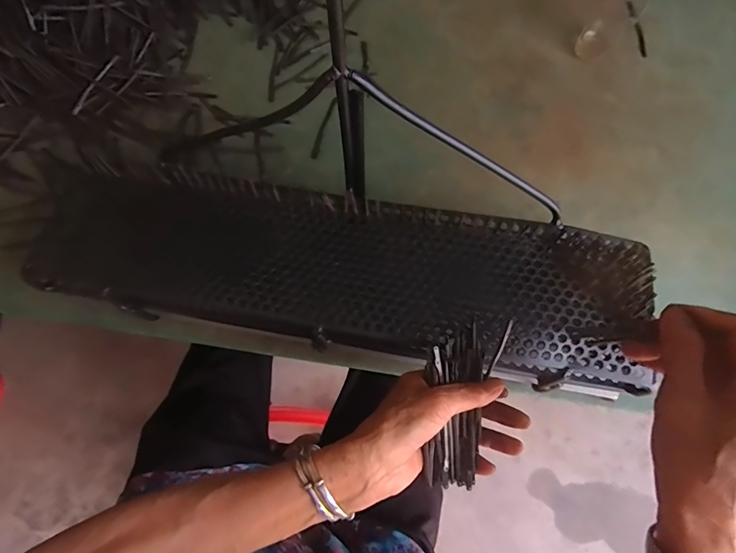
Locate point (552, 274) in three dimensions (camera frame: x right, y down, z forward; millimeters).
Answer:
(176, -2, 393)

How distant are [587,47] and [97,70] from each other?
2.272 feet

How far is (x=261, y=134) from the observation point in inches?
21.74

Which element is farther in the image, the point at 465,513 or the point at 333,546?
the point at 465,513

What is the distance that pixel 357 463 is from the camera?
0.953 ft

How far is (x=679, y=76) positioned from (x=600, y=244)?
36.5 centimetres

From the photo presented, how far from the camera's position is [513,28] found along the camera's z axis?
2.104 feet

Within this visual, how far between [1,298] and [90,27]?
363mm

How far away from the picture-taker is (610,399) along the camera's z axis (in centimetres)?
44.3

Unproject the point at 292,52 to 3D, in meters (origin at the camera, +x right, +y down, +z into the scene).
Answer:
(-0.100, -0.299, 0.551)

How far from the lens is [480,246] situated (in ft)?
1.324

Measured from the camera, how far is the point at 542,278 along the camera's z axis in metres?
0.392

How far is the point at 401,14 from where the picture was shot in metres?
0.580

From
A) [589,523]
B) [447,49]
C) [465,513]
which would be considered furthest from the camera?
[465,513]

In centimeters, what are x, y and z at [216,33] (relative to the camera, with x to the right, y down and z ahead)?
(-21.5, -34.4, 58.5)

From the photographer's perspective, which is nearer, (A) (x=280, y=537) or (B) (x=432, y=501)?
(A) (x=280, y=537)

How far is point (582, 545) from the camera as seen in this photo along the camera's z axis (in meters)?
0.927

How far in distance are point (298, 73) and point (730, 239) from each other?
60.0 cm

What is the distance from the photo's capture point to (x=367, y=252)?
1.355 feet

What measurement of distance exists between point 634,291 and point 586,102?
12.12 inches

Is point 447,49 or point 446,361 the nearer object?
point 446,361

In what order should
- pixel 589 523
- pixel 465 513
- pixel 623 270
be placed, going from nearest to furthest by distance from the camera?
pixel 623 270
pixel 589 523
pixel 465 513

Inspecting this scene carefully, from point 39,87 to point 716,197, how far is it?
2.966ft
